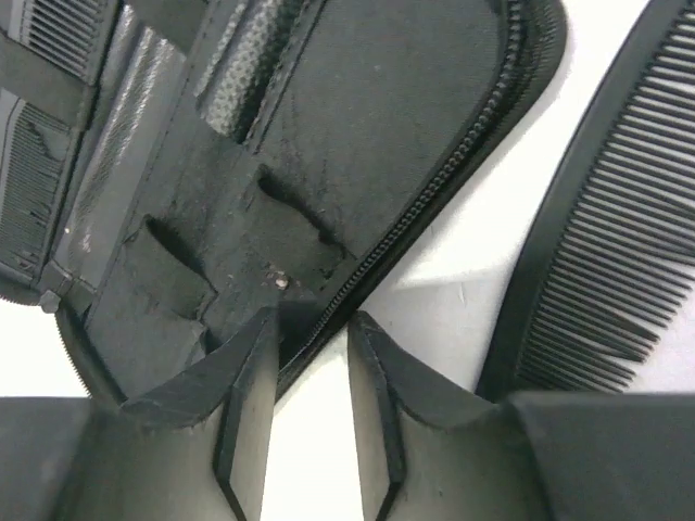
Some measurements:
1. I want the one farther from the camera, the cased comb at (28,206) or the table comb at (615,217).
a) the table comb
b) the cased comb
b)
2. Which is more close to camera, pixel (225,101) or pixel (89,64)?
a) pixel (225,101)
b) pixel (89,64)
a)
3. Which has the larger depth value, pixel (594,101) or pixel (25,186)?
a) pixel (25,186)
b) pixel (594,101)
a)
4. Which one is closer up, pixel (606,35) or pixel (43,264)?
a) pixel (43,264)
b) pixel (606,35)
b)
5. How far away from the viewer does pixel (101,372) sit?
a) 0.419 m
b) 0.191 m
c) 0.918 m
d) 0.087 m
b)
